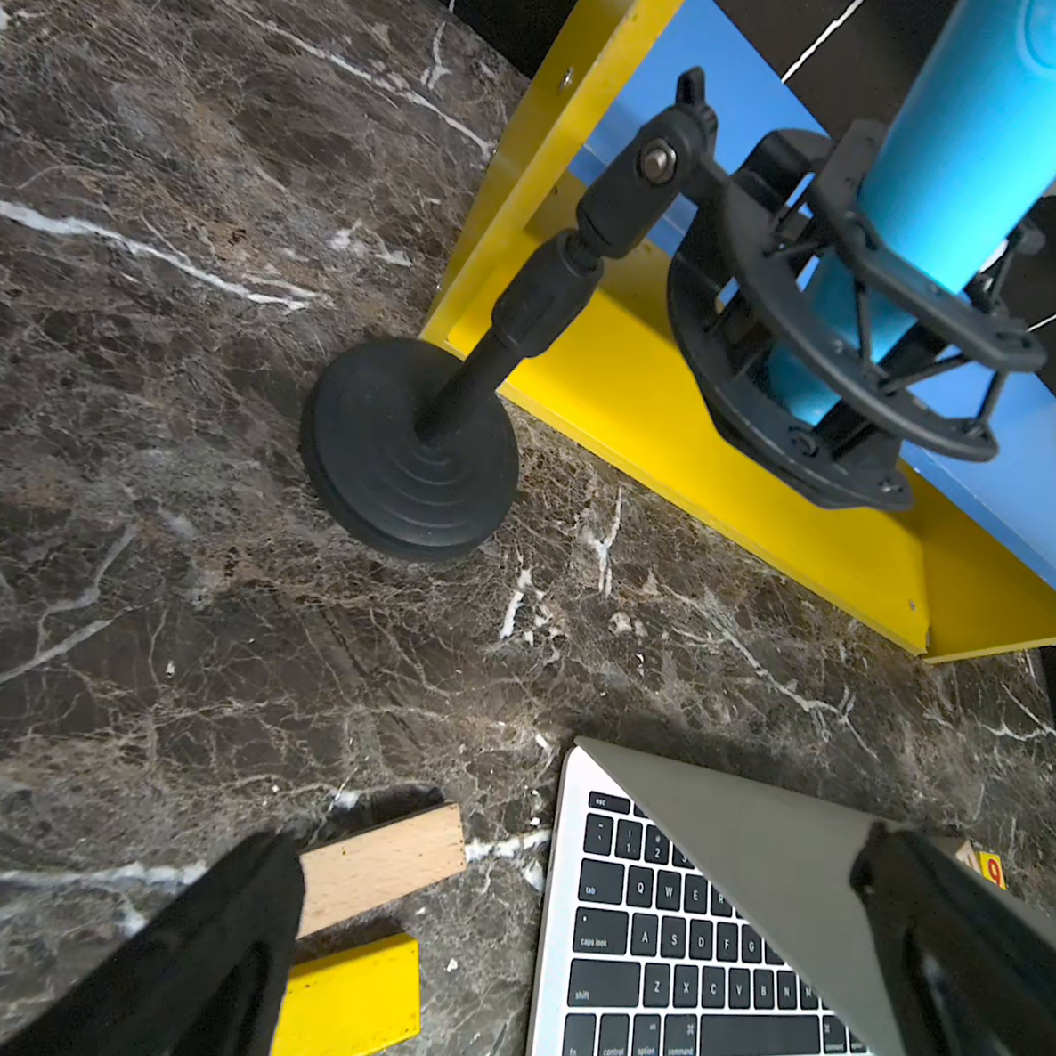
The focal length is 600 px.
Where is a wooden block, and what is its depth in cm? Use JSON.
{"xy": [367, 870], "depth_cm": 22.4}
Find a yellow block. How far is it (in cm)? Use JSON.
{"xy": [349, 1007], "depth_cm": 20.9}
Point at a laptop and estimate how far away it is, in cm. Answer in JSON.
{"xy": [705, 954], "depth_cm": 31.1}
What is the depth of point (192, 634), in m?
0.227
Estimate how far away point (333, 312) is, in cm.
30.3
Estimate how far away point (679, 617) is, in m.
0.379
